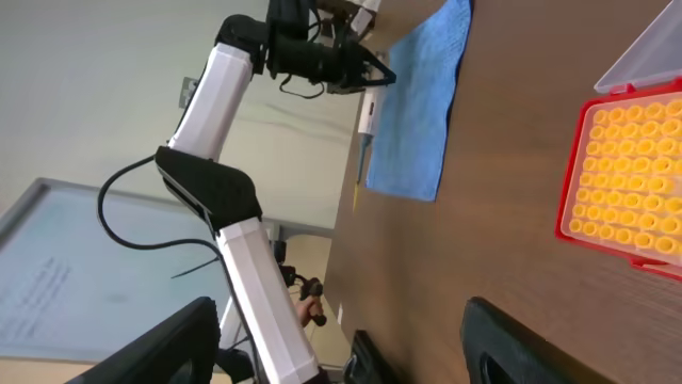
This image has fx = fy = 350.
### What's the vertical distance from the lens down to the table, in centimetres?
24.1

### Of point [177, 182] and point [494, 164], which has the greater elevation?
point [177, 182]

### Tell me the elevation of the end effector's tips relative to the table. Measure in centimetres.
21.1

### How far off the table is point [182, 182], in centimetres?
32.1

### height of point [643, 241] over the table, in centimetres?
5.7

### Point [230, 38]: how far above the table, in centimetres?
30.9

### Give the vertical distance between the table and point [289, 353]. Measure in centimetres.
16.5

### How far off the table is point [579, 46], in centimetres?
0.0

